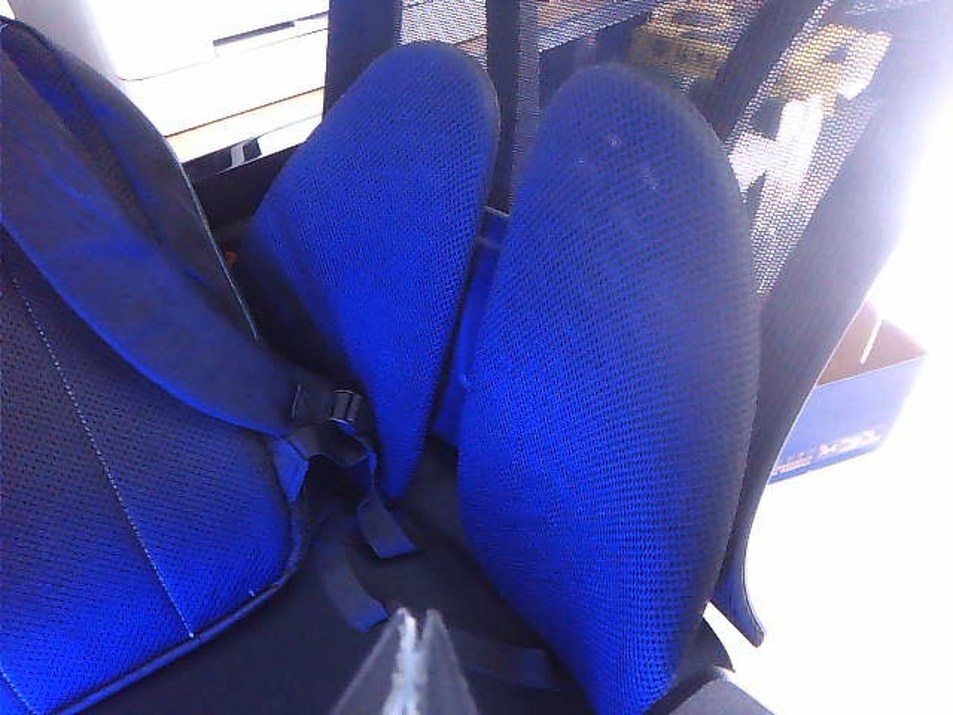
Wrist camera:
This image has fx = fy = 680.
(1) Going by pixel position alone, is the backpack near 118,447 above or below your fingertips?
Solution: above
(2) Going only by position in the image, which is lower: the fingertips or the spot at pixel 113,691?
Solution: the spot at pixel 113,691
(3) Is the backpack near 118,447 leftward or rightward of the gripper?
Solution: left
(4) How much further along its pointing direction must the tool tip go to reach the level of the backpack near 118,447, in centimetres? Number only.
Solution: 27.2
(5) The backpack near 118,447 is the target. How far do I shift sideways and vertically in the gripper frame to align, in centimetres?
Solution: left: 23.0; down: 19.5
